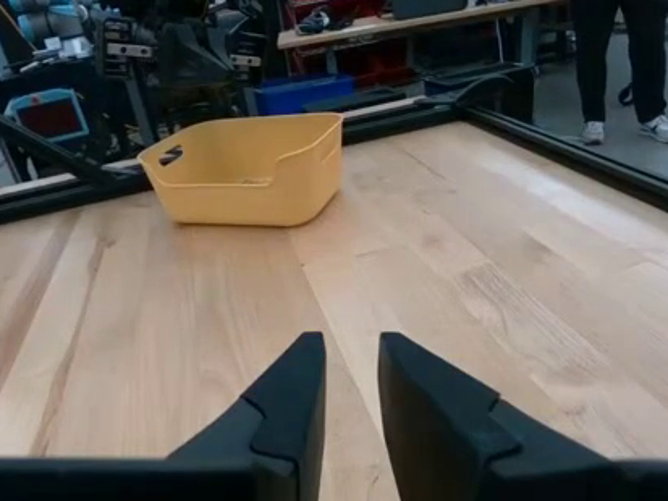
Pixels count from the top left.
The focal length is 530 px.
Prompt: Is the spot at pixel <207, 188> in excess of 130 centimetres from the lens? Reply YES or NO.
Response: NO

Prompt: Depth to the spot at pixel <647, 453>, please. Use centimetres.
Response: approximately 24.7 centimetres

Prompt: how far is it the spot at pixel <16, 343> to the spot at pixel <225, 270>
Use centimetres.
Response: approximately 17.5 centimetres

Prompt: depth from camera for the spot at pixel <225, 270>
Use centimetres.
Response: approximately 45.8 centimetres

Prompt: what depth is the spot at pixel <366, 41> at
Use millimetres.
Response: approximately 2546 millimetres

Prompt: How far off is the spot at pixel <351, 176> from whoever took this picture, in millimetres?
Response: approximately 618 millimetres

